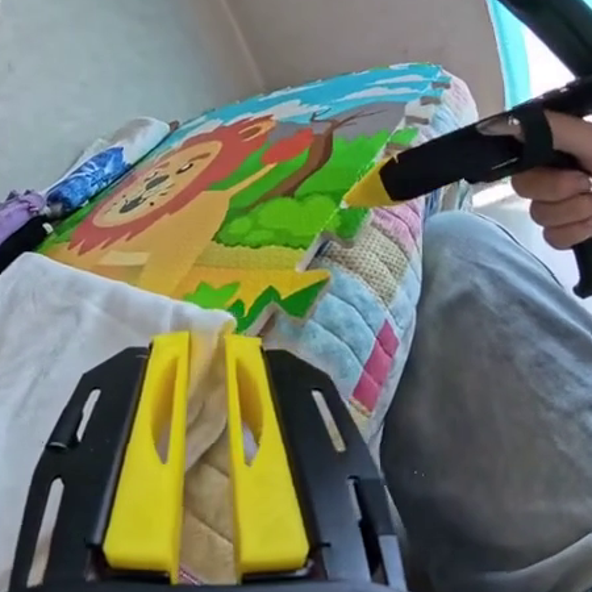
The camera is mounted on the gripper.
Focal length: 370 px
Input: Give an estimate of the distance between point x=140, y=130 and point x=546, y=387. Use meters.
Output: about 1.183 m
Input: Depth comparison between point x=123, y=199 and point x=497, y=403: which is farther?
Output: point x=123, y=199
Input: Is point x=454, y=474 nearer the camera than point x=140, y=130 is?
Output: yes
Input: Let me know the depth of point x=92, y=208. Use meters.
Output: about 0.807 m
Input: Would you say point x=546, y=387 lies more than 0.2 m from where the camera is?
Output: yes
Input: Camera-to-point x=19, y=484 range (meters)?
Output: about 0.202 m
